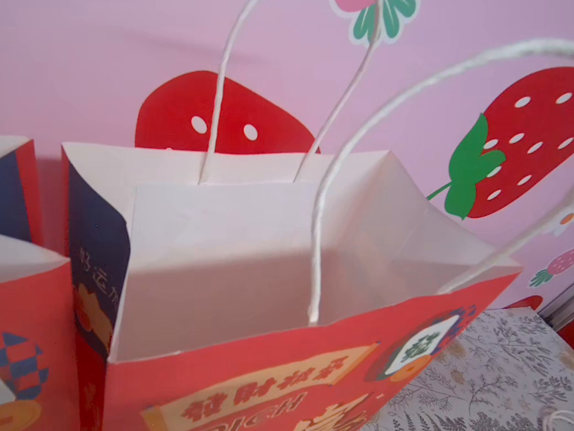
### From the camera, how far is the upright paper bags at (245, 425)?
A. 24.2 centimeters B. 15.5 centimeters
B

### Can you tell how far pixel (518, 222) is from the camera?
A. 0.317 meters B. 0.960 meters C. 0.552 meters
C

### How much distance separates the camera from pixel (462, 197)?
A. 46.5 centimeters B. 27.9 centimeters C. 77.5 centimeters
A

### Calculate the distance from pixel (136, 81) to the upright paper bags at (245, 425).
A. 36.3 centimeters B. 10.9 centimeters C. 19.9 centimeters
C

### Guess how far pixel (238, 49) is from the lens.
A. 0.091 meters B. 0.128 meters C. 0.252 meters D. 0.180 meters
C

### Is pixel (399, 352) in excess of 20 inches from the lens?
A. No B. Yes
A

